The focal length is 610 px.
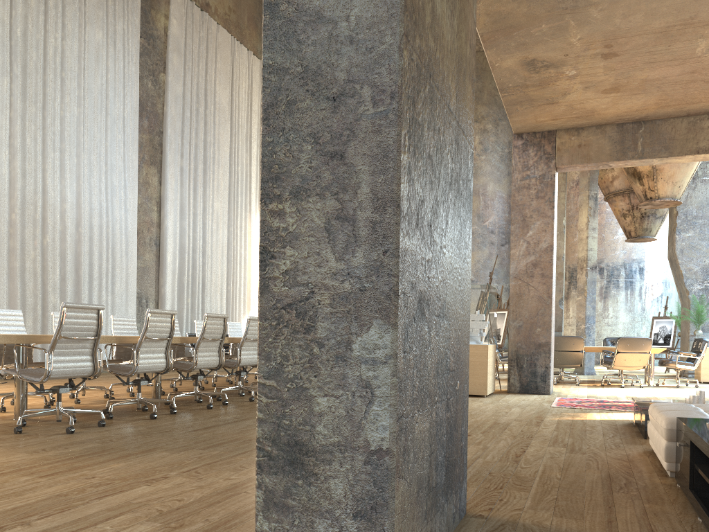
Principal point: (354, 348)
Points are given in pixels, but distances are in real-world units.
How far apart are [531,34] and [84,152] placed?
8.71 metres

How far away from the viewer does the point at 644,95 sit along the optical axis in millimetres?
7535

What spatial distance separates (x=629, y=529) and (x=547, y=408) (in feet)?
15.4

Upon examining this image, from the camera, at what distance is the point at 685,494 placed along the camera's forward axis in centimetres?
306

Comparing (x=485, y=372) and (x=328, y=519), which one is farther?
(x=485, y=372)

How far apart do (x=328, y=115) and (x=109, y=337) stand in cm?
428

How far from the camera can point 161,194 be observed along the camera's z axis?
13745mm

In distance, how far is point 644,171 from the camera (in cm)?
1227

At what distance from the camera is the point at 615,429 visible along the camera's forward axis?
5463 mm

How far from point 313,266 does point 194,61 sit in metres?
14.8

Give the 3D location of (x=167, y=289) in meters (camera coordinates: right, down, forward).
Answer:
(-4.23, -1.32, 13.76)

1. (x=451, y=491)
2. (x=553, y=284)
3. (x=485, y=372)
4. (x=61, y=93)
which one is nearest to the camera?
(x=451, y=491)

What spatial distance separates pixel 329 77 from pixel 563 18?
509 cm

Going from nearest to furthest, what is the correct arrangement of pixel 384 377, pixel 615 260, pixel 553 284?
pixel 384 377
pixel 553 284
pixel 615 260

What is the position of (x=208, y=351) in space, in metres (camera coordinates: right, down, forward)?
(-1.60, 0.04, 6.67)

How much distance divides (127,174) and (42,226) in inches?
97.6

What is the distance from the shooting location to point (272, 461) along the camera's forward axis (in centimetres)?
184

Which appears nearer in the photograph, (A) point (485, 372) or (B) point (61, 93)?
(A) point (485, 372)

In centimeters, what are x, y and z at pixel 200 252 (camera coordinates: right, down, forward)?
(-379, -235, 1495)

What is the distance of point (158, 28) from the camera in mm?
13567

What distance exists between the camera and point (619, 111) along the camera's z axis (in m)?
8.09

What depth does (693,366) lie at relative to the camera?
1077 cm
